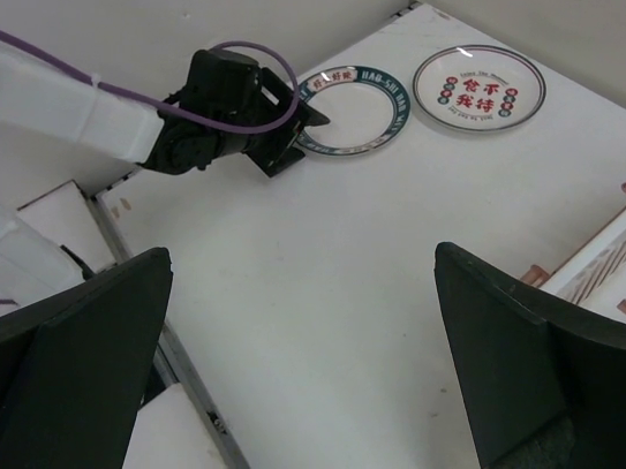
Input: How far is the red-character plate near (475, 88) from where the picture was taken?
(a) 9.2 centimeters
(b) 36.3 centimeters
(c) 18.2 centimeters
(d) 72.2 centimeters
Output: d
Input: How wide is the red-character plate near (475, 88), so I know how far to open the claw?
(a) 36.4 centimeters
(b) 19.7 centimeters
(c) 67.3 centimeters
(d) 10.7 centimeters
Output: b
